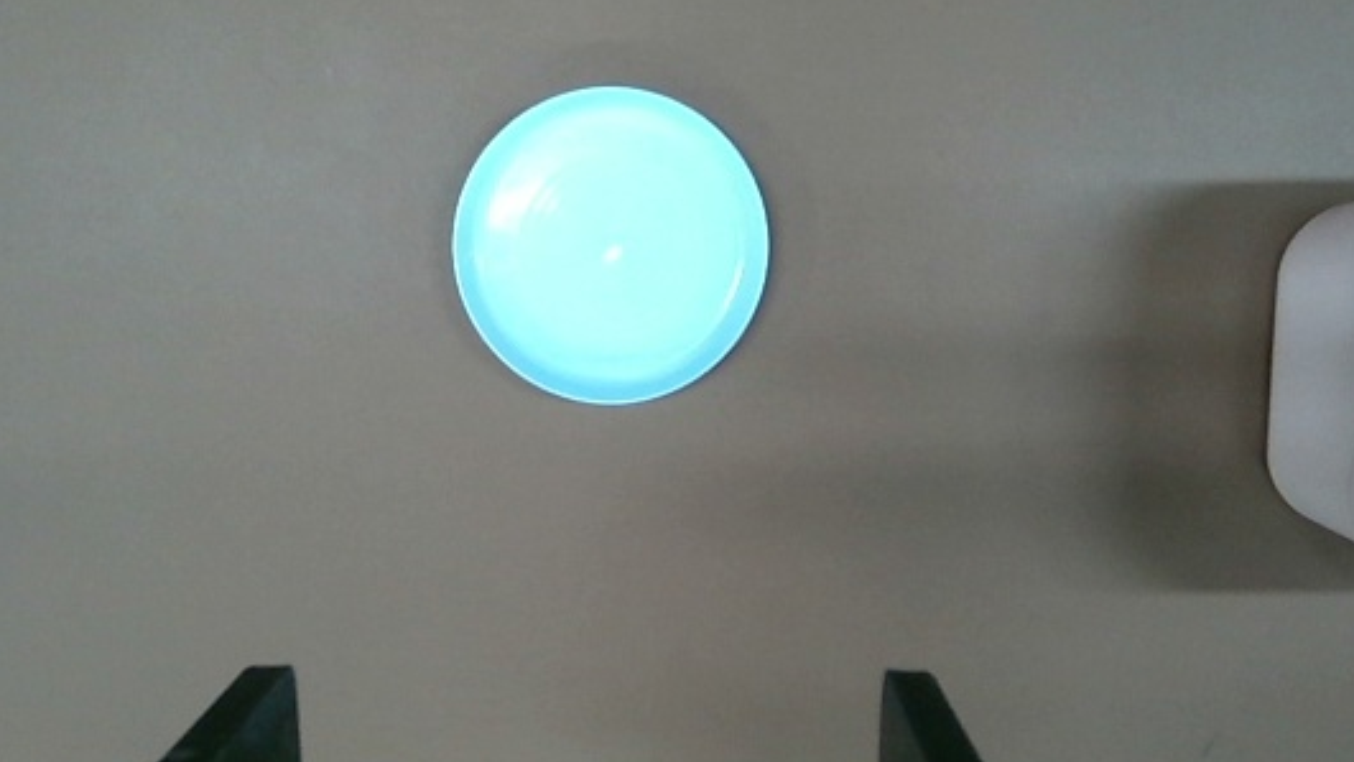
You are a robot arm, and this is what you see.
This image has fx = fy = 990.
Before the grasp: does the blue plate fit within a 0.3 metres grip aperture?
yep
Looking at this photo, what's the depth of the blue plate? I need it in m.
0.589
